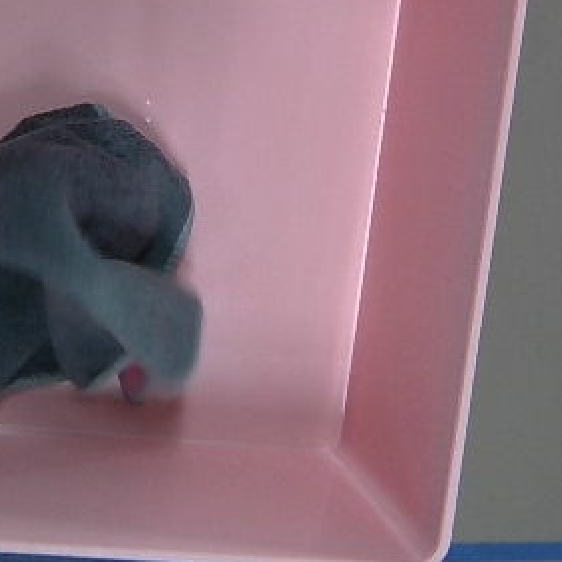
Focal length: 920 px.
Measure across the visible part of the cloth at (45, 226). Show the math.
Real size ≈ 12.1 cm
Edges: (44, 115), (47, 384)
Apparent size = √((47 − 44)² + (384 − 115)²) = 269 px
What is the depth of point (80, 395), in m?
0.425
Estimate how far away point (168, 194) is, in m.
0.402
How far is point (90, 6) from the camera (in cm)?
41.5
